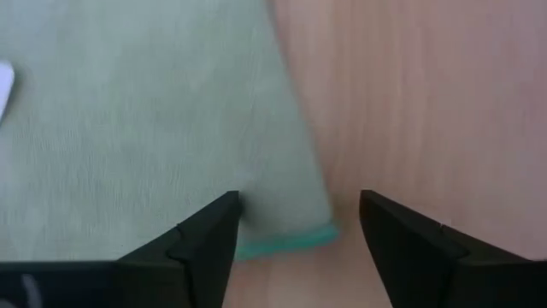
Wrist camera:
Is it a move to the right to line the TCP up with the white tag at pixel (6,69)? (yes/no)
no
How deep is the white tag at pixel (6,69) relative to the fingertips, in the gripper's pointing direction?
About 4.0 centimetres.
